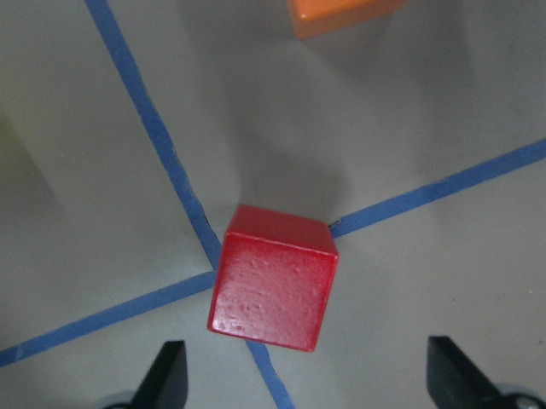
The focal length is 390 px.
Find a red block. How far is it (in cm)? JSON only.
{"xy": [279, 256], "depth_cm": 16.8}
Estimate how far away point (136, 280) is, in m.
0.22
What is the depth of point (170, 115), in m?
0.20
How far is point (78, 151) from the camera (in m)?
0.21
